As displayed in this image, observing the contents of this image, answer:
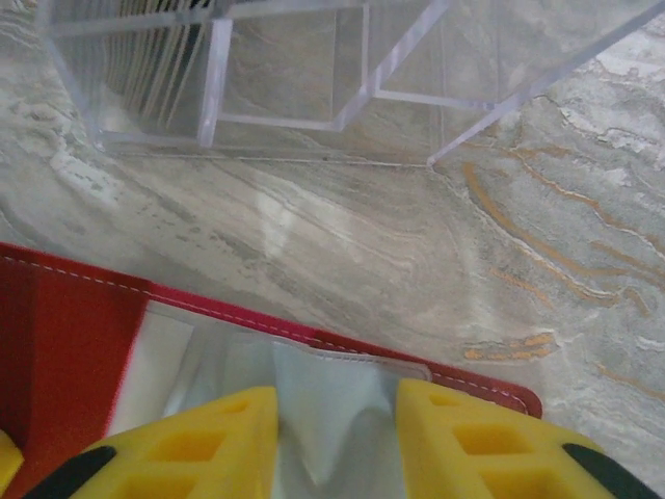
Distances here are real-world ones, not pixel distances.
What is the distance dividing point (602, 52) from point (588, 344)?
83mm

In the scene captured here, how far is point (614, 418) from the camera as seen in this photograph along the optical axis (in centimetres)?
10.0

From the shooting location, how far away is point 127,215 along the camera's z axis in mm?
108

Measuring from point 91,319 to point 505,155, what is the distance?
117 mm

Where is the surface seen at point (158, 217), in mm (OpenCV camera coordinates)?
(-47, -9, 108)

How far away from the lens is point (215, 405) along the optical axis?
80 mm

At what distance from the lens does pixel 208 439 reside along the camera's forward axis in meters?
0.072

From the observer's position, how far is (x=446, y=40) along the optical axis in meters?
0.116

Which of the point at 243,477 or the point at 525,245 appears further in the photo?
the point at 525,245

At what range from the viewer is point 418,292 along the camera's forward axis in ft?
0.345

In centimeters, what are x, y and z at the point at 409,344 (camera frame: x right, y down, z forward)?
(1.9, 2.4, 10.3)

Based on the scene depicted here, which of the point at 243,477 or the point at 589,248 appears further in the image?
the point at 589,248

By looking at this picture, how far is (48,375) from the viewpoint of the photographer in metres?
0.099

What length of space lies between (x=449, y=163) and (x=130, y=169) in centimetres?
8.7

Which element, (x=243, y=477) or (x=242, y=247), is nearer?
(x=243, y=477)

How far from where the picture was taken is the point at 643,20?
117 millimetres

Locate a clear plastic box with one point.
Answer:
(313, 62)

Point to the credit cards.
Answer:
[171, 68]

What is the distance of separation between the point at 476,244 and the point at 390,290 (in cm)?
2.6
